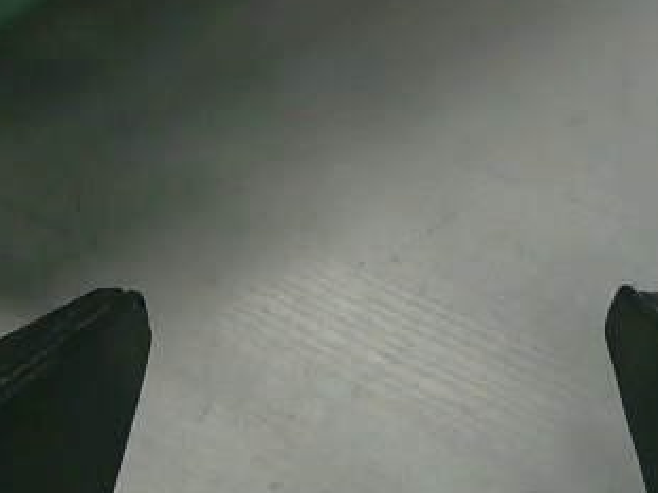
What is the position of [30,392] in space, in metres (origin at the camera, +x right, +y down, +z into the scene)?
(-0.037, 0.018, 0.107)

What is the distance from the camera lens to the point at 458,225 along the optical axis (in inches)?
11.73

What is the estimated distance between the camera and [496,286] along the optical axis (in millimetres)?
290

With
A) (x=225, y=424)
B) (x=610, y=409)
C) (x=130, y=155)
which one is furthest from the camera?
(x=130, y=155)

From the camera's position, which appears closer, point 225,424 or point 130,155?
point 225,424

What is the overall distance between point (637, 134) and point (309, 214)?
123mm

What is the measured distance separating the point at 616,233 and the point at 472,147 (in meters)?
0.060

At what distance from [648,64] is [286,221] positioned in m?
0.147

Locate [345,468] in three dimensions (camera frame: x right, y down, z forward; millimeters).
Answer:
(6, 74, 284)

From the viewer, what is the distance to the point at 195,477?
293 mm

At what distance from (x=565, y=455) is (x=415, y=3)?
0.585 ft

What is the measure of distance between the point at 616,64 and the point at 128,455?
8.91 inches

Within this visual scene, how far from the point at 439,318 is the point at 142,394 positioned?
0.109 meters

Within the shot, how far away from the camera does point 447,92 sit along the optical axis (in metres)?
0.312

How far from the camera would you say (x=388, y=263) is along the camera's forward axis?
29.9cm

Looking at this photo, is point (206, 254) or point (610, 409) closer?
point (610, 409)

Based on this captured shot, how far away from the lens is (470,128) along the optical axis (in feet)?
1.005

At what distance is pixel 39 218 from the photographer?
0.331 m

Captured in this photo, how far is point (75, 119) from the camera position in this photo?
0.339 m

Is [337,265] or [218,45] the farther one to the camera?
[218,45]

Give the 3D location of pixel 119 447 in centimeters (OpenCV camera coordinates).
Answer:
(-3.5, 3.4, 14.6)

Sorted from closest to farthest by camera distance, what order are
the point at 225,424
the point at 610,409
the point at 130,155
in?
the point at 610,409 → the point at 225,424 → the point at 130,155

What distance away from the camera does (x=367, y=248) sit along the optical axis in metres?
0.302
